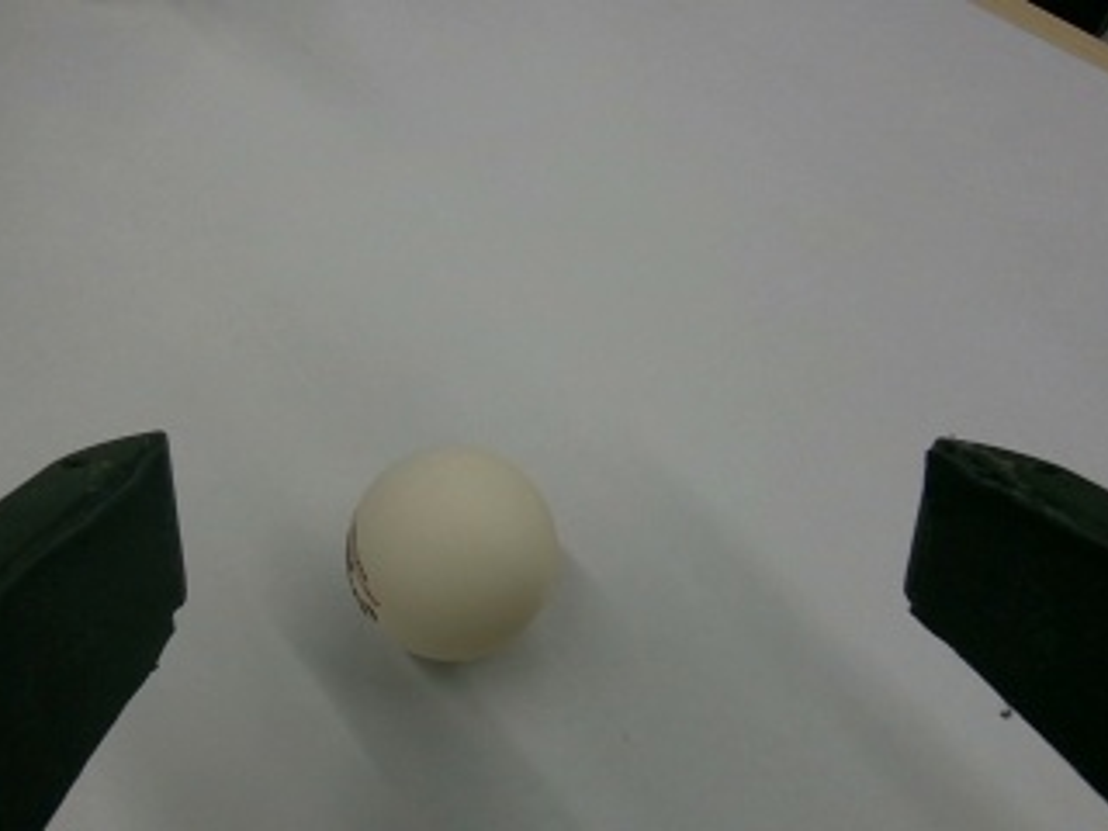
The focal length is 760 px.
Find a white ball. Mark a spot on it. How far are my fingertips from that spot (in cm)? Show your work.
Where the fingertips would meet: at (539, 458), depth ≈ 11.2 cm
White ball: at (451, 534), depth ≈ 12.8 cm
Ahead = object depth − fingertip depth = 12.8 − 11.2 = 1.6 cm
Right of the fingertips ≈ -1.4 cm
Down from the fingertips ≈ 1.4 cm
Straight-line distance = √(ahead² + right² + down²) = √(1.6² + (-1.4)² + 1.4²) = 2.5 cm
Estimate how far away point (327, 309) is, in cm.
19.8
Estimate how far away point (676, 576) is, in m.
0.168
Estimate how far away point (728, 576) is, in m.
0.170
